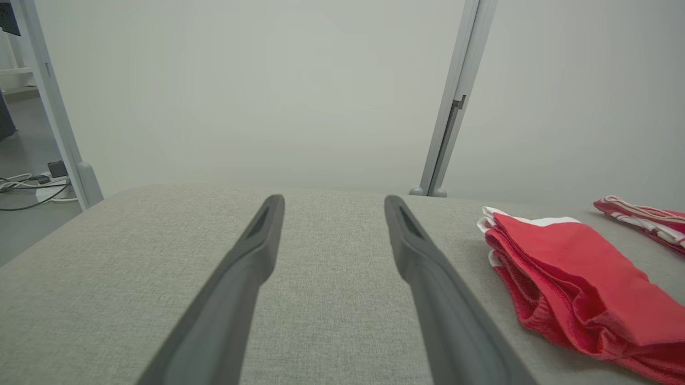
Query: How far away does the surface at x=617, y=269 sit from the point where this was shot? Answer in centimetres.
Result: 24.2
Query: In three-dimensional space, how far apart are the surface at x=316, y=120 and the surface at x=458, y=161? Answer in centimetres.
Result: 40.6
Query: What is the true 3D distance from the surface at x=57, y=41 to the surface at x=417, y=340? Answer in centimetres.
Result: 96.2
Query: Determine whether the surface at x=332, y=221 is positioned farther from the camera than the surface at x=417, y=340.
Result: Yes.
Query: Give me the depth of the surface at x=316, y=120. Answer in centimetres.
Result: 67.1
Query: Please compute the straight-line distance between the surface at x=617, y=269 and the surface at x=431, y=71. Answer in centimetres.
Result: 51.7
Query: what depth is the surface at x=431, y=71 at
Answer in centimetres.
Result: 61.7
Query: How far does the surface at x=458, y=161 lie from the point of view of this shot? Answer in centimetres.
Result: 72.6
